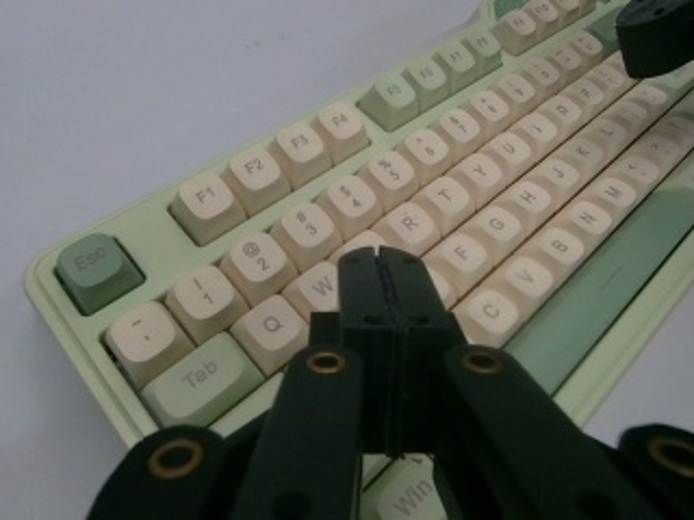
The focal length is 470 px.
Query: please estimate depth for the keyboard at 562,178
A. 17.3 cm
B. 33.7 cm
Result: A
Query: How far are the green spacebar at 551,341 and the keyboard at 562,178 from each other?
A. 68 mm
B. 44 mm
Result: A
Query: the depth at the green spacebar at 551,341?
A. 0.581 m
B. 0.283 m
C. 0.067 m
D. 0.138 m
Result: D
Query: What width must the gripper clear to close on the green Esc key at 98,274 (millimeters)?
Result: 18 mm.
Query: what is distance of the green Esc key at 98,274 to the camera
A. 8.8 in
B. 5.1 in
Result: B
